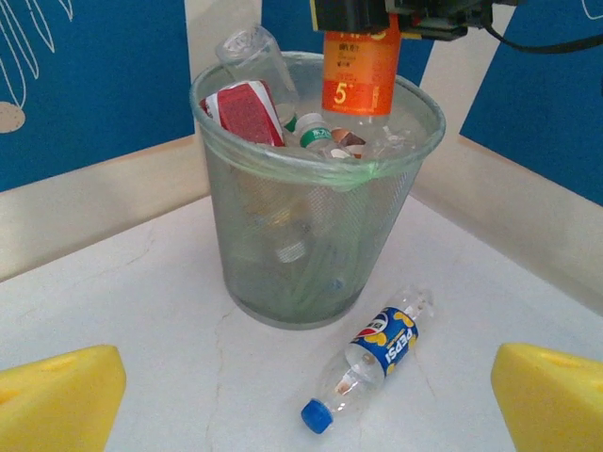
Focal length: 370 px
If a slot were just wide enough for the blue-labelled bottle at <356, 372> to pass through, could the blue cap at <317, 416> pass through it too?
yes
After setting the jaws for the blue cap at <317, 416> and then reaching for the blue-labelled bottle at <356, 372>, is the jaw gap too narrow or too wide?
too narrow
